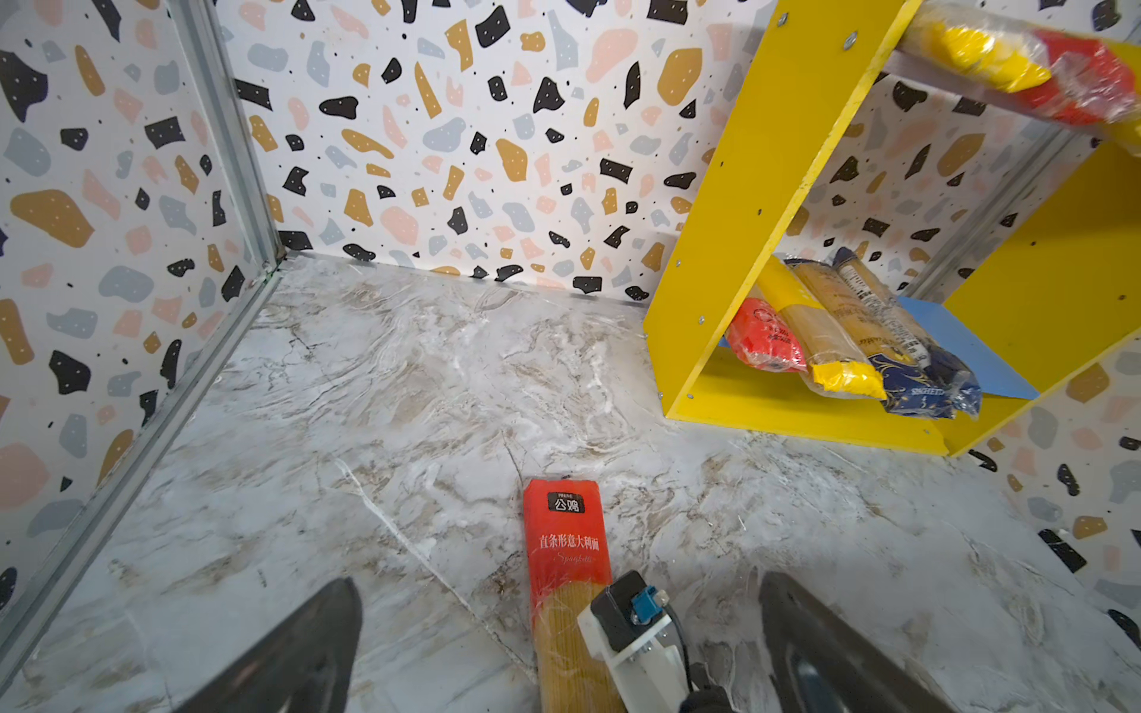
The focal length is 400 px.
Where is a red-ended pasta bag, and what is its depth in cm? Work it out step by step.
Position in the image: (762, 340)
Edges: (741, 360), (786, 324)
Apparent size = √((786 − 741)² + (360 − 324)²) = 58 px
Actual size ≈ 6.4 cm
Depth = focal length × actual size ÷ apparent size = 400 × 6.4 ÷ 58 = 44.1 cm
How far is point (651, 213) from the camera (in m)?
0.676
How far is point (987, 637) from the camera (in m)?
0.454
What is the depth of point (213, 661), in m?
0.299
